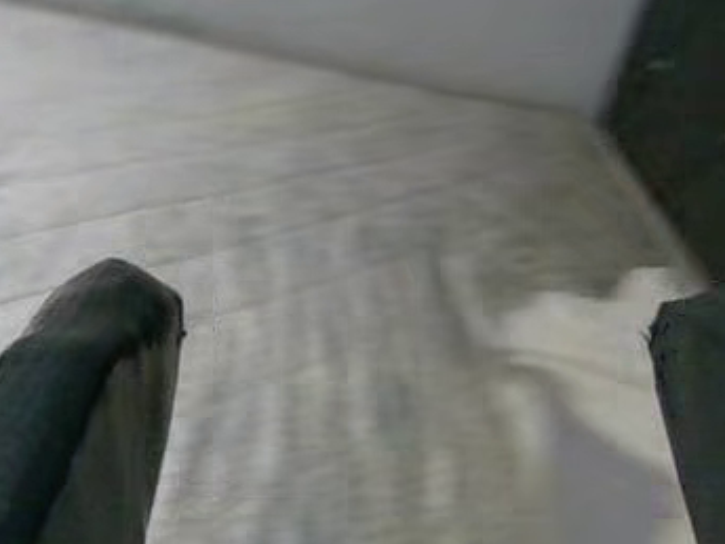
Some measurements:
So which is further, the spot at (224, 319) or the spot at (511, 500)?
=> The spot at (224, 319)
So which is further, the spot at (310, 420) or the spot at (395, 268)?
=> The spot at (395, 268)
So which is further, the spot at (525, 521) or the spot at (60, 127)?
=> The spot at (60, 127)
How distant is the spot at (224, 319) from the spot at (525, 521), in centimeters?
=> Approx. 32.0 cm
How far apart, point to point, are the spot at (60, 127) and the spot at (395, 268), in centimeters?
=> Approx. 44.8 cm
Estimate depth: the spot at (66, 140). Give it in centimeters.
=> Approx. 100.5 cm
